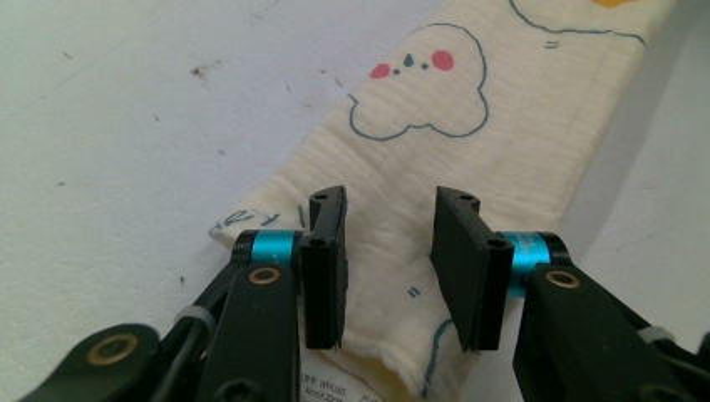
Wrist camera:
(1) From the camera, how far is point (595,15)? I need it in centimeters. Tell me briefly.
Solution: The range from the camera to point (595,15) is 14 cm.
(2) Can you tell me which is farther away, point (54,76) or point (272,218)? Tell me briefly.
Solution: Ranking point (54,76) and point (272,218) by depth, the farther comes out as point (54,76).
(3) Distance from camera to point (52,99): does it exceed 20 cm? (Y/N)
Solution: N.
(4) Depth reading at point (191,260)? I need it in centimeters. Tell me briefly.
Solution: The estimated depth of point (191,260) from the camera is 12 cm.
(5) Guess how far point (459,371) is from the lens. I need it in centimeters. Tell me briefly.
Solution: The range from the camera to point (459,371) is 9 cm.
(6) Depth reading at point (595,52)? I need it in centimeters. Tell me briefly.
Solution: Measured from the camera, point (595,52) is 13 cm away.
